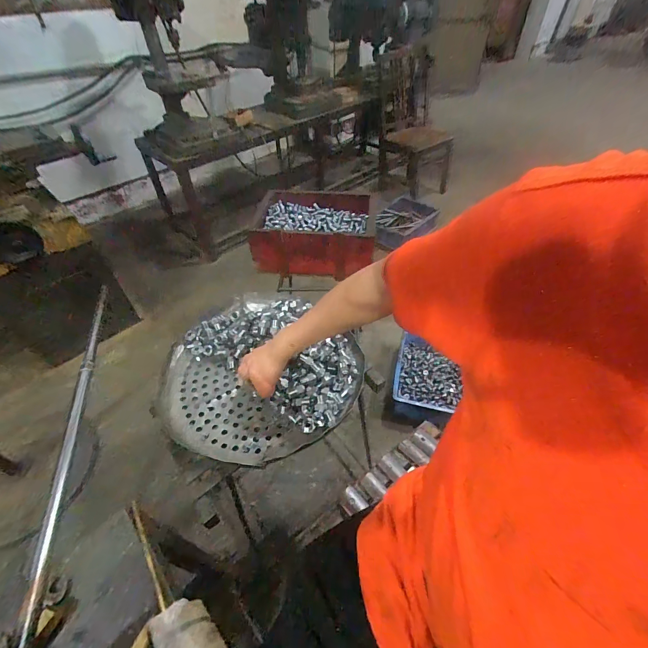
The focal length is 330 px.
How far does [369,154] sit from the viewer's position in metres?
2.635

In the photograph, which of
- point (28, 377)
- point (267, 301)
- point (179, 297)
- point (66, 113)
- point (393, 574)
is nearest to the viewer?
point (393, 574)

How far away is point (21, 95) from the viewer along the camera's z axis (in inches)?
43.01

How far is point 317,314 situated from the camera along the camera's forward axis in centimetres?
47.4

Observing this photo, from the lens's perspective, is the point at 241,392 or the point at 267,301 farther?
the point at 267,301

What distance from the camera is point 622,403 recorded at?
0.150 m

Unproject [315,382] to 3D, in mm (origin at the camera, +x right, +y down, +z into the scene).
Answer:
(-16, 109, 621)

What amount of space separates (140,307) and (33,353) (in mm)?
492

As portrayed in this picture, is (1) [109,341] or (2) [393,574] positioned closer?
(2) [393,574]

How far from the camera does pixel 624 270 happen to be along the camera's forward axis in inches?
5.92

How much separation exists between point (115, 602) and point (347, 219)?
3.183 ft

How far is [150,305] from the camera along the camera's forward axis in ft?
6.143

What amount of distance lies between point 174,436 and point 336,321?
14.27 inches

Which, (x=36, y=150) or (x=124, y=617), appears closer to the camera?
(x=124, y=617)

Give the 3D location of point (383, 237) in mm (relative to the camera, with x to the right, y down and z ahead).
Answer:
(368, -531, 2026)

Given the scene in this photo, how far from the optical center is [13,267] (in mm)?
1337

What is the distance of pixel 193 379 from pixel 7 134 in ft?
4.118

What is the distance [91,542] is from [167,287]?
1563 millimetres

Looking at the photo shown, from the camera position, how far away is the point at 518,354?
7.87 inches

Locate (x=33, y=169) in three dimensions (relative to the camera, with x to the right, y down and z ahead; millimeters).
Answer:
(-1126, -599, 1273)

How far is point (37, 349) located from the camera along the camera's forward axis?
4.987 ft

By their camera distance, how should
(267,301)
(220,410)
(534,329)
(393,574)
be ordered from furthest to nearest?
(267,301) > (220,410) > (393,574) > (534,329)

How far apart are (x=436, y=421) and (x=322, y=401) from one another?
0.856 metres
